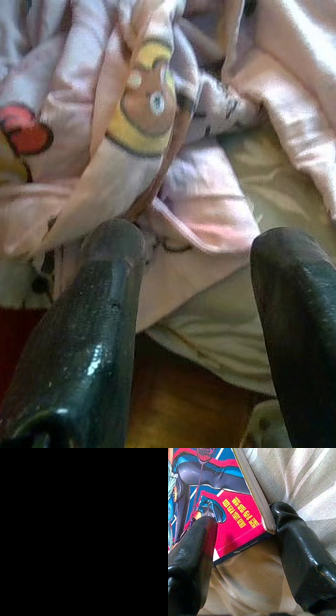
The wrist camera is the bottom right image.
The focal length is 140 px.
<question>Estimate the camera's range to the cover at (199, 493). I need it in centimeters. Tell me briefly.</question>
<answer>The cover at (199, 493) lies at roughly 13.7 cm from the camera.</answer>
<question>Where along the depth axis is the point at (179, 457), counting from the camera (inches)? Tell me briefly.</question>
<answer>The point at (179, 457) has a depth from the camera of 6.4 in.</answer>
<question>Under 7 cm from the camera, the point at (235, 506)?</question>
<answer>No</answer>
